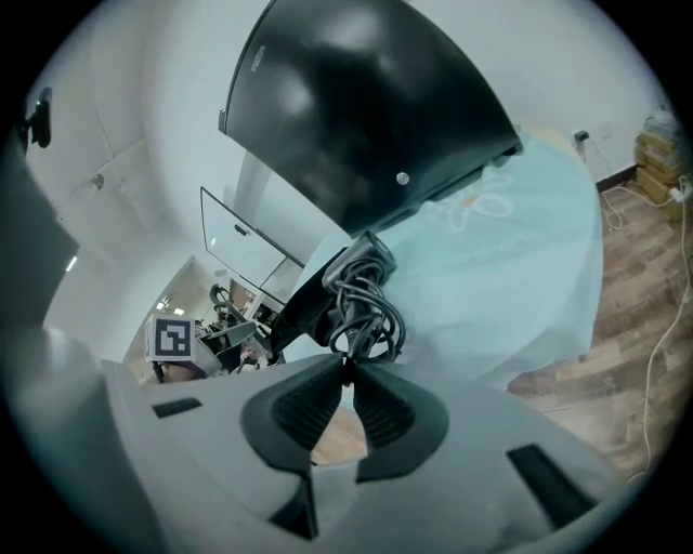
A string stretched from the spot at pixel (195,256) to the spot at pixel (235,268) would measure 4.4ft.
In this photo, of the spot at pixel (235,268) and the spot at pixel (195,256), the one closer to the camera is the spot at pixel (235,268).
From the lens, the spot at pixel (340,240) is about 2.0ft away.
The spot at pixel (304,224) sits 4.3ft from the camera.
